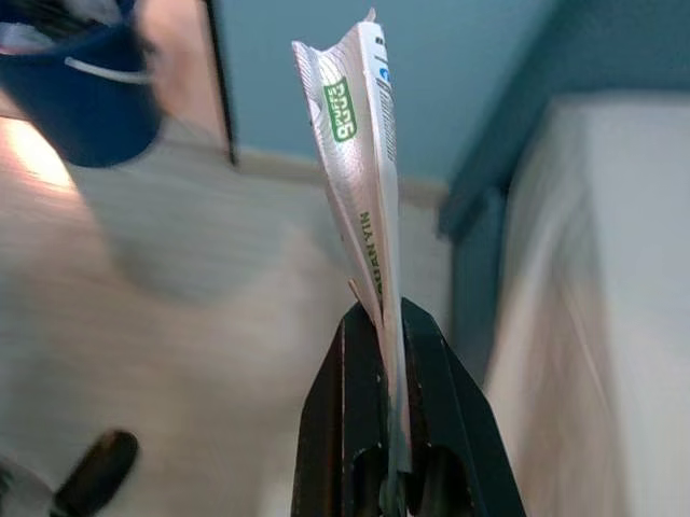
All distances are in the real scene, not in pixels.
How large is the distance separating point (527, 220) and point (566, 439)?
23.4 centimetres

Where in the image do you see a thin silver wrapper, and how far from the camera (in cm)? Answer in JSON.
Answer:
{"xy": [358, 150], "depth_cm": 10.4}

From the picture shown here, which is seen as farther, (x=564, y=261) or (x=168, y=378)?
(x=168, y=378)

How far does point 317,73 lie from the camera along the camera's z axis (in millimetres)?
116

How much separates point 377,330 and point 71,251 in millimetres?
900

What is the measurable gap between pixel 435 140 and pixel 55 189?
29.37 inches

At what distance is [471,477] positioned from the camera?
0.060 meters

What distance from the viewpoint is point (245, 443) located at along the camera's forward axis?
2.359ft

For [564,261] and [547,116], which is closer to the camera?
[564,261]

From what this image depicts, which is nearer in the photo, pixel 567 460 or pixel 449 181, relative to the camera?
pixel 567 460

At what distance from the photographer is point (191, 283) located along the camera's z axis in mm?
804

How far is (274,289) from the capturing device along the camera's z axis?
807 mm

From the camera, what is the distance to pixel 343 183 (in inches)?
3.93

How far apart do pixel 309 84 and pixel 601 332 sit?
1.178 ft

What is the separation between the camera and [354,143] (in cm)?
10.5

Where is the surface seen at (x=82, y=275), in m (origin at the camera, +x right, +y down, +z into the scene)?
(-0.485, 0.041, 0.797)

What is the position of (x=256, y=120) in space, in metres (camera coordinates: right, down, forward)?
(-0.162, -0.237, 0.779)

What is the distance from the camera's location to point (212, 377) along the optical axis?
0.748 meters
